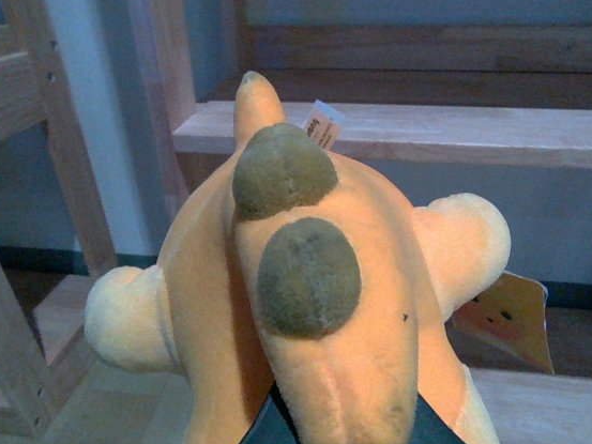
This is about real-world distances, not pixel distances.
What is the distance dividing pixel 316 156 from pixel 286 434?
0.047 meters

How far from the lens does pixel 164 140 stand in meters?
0.376

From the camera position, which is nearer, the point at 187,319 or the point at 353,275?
the point at 353,275

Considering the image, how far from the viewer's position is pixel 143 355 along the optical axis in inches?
5.72

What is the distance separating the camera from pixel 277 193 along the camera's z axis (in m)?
0.072

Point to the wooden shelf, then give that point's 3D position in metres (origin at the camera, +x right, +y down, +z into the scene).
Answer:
(486, 135), at (0.161, -0.073, 0.363)

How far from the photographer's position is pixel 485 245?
16.4 centimetres

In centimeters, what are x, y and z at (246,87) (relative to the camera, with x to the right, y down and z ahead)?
(-1.8, -5.0, 16.0)

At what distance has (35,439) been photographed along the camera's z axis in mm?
654

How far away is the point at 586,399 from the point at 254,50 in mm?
698

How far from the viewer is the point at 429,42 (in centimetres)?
55.1

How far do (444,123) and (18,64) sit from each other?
0.539 meters

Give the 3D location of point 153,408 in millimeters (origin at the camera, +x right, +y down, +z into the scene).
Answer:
(-239, 313, 700)

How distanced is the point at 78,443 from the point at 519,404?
674 millimetres

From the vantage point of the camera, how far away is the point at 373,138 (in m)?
0.357

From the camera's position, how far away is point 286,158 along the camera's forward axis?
73mm

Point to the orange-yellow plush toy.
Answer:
(315,296)

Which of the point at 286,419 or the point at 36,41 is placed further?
the point at 36,41

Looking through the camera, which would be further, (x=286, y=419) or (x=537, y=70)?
(x=537, y=70)
